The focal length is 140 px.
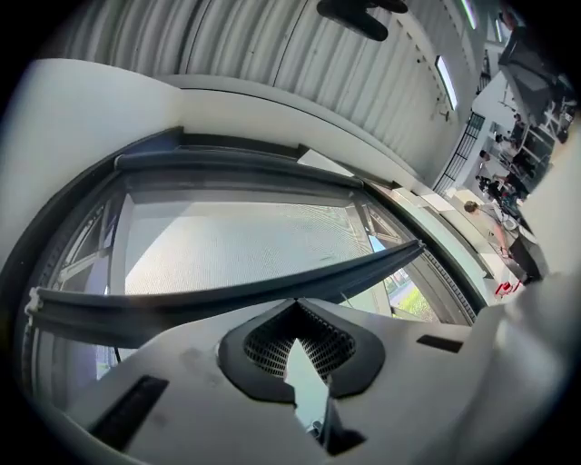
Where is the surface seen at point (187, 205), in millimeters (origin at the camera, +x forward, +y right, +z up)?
(330, -297, 72)

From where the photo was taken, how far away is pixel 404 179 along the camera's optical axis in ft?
6.064

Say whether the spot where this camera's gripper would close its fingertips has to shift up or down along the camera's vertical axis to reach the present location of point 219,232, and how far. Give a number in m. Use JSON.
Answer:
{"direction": "up", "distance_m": 0.051}

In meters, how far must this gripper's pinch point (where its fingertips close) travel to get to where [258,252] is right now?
0.277

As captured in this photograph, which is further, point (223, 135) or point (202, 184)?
point (223, 135)

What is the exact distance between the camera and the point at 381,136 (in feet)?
4.944

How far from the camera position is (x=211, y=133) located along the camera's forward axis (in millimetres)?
768

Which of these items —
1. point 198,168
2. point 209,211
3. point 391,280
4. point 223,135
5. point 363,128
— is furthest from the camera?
point 363,128

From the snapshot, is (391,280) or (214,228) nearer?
(214,228)

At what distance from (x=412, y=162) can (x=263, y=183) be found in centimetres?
320.0

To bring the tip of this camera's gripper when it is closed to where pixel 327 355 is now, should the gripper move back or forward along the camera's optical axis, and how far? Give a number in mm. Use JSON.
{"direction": "back", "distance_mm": 40}

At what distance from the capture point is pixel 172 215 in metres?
0.301

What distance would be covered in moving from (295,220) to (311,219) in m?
0.068

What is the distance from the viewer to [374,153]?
1.331 meters

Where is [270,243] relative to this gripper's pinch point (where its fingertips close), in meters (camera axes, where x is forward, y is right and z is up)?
(0.283, -0.073, 0.017)

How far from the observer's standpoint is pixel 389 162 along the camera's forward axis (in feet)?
4.879

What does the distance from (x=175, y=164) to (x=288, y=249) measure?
381mm

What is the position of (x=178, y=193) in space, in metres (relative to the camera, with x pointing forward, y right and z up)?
(0.302, -0.308, 0.101)

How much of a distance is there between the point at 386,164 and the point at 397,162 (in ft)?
1.359

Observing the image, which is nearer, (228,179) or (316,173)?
(228,179)

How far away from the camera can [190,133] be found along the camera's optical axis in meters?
0.700

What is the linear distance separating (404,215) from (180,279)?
0.692 metres

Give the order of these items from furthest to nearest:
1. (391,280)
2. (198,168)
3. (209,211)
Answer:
(391,280) > (209,211) > (198,168)

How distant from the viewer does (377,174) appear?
1584 mm

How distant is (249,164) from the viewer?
345 mm

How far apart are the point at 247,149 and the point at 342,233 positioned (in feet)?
2.831

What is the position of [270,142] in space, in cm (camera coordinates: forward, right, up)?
(96.0, -17.7, 69.9)
